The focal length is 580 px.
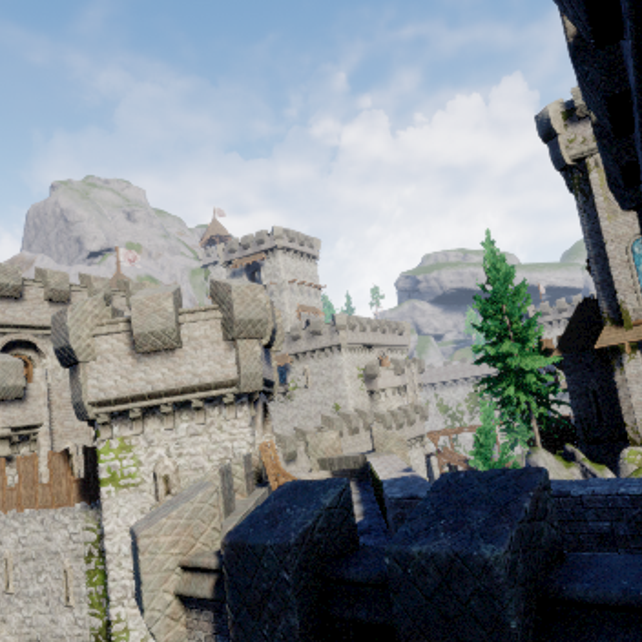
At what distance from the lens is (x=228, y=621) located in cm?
775

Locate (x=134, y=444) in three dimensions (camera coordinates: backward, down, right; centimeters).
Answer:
(-1993, 398, -595)

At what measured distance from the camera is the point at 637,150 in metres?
7.77

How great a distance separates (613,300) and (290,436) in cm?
2422

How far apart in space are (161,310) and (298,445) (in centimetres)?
2739

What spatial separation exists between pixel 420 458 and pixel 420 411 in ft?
17.1

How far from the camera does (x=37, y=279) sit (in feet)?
121

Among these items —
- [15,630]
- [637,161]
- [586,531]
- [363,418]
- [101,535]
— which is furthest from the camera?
[363,418]

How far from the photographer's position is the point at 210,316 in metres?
19.9

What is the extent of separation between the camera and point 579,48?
6.27 meters

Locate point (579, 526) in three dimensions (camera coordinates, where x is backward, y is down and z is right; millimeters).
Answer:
(-8928, 3233, 4107)

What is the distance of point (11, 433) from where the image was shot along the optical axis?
29.5 m

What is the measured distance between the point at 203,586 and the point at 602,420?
31.2 meters

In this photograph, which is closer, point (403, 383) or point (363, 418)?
point (363, 418)

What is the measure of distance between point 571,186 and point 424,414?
36960mm

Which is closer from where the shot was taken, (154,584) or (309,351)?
(154,584)

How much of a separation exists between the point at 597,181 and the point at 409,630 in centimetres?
3164

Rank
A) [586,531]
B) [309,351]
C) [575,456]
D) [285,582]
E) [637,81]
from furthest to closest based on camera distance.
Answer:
1. [309,351]
2. [575,456]
3. [586,531]
4. [285,582]
5. [637,81]

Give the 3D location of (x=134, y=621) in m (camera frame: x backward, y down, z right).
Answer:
(-19.14, 9.27, -5.65)

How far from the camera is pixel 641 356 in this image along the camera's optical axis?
99.2ft

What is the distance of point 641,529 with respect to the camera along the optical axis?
8248 mm

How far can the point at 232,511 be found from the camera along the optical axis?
13062 mm

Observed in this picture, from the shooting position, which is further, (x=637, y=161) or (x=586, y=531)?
(x=586, y=531)
